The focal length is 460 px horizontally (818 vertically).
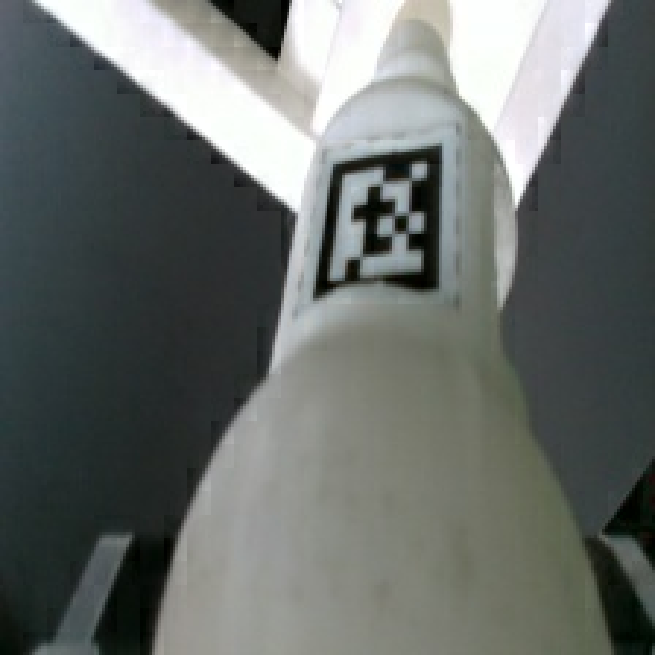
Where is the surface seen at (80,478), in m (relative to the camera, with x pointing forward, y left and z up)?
(0.306, 0.166, -0.058)

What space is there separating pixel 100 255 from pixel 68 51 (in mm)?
62

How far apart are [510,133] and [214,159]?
0.138 meters

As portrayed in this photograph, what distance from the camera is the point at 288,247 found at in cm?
24.5

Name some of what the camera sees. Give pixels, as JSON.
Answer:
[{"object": "bulb", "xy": [381, 352]}]

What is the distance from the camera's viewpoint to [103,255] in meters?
0.251

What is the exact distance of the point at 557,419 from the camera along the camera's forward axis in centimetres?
27.6

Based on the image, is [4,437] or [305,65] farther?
[4,437]

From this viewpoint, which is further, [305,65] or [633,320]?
[633,320]

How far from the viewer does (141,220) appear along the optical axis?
24.4 centimetres

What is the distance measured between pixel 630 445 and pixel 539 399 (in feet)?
0.202

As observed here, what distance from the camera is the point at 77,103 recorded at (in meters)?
0.225

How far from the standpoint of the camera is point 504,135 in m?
0.189

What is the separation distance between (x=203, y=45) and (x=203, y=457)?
0.160 metres

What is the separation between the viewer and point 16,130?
9.06 inches

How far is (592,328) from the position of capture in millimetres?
255

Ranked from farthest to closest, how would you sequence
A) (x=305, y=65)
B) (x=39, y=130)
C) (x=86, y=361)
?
(x=86, y=361) → (x=39, y=130) → (x=305, y=65)

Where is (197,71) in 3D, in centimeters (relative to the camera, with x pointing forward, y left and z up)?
(18.7, 5.5, 5.7)
